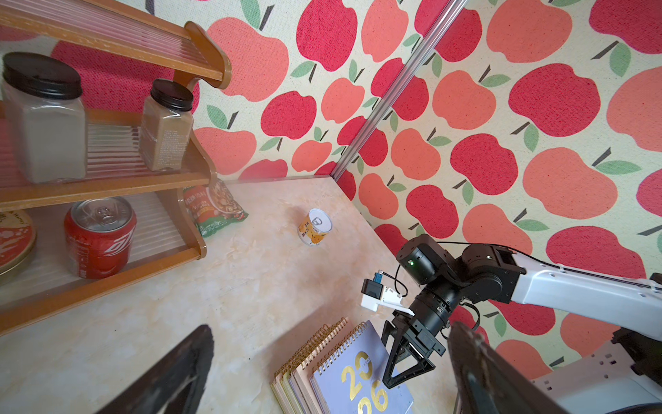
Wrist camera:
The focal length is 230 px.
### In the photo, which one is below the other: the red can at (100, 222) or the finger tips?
the finger tips

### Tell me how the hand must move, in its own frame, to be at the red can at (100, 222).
left: 10.4 in, then down: 2.1 in, then forward: 6.7 in

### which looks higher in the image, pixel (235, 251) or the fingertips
pixel (235, 251)

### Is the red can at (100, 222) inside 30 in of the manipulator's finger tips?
yes

